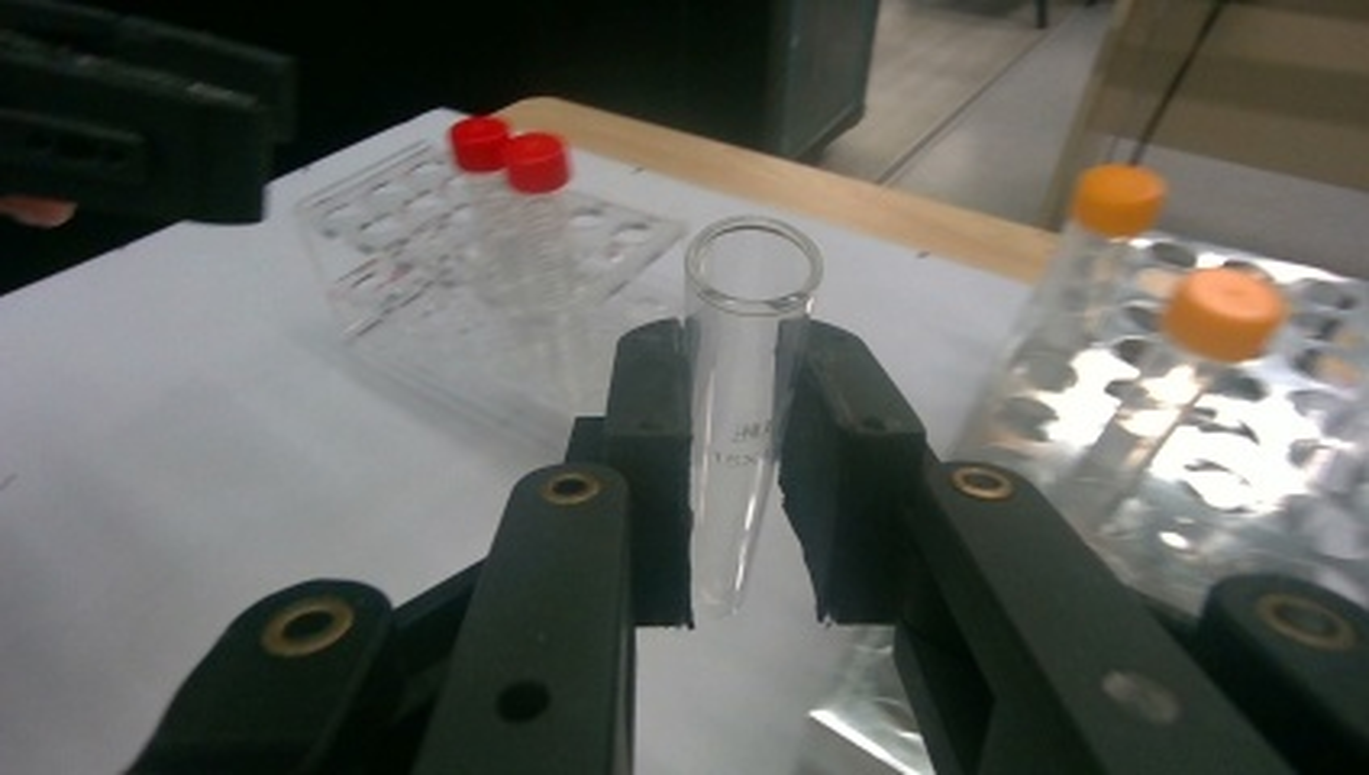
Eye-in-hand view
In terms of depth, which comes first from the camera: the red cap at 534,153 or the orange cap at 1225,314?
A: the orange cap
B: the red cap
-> A
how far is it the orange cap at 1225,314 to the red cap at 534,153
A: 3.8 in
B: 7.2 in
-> B
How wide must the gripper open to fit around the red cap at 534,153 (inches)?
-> 0.7 in
